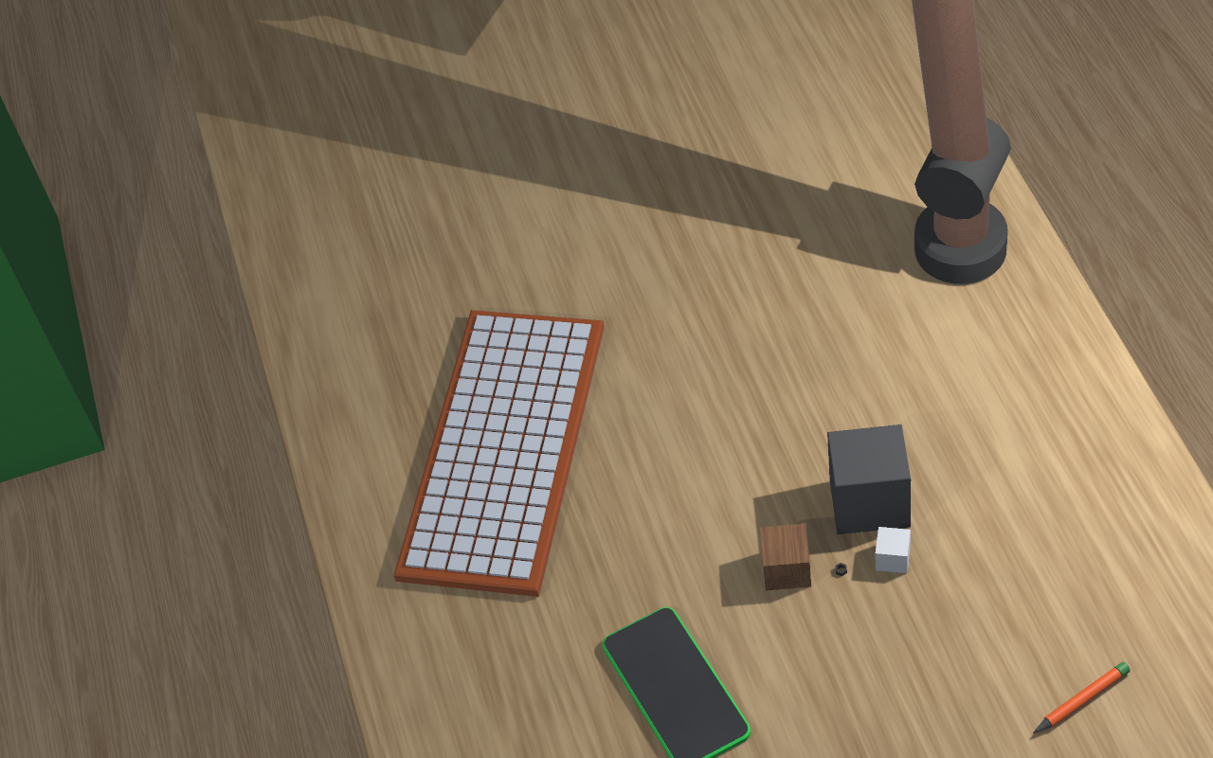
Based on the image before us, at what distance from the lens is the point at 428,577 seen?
1864 mm

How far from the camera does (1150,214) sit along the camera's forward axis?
2.84 m

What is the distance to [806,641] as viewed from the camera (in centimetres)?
179.8

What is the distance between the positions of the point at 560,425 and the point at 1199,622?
58.3cm

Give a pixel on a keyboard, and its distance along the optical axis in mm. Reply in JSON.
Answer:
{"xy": [501, 454], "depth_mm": 1931}

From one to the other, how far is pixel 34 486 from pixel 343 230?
33.16 inches

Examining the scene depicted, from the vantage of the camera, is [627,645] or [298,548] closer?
[627,645]

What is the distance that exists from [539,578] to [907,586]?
316mm

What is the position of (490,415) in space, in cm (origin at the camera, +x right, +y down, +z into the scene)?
(-10.7, 3.4, 195.9)

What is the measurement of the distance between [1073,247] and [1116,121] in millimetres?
239

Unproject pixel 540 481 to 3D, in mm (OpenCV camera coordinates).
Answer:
(-59, 92, 1908)

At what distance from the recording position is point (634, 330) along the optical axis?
6.637 feet

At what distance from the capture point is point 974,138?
1887mm

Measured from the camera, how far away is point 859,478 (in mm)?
1801

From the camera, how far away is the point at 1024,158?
2925 mm

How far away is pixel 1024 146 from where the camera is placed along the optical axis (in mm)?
2939

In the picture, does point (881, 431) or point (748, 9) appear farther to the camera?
point (748, 9)

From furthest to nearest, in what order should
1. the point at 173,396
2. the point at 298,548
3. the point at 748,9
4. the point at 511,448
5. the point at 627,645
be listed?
the point at 173,396, the point at 298,548, the point at 748,9, the point at 511,448, the point at 627,645
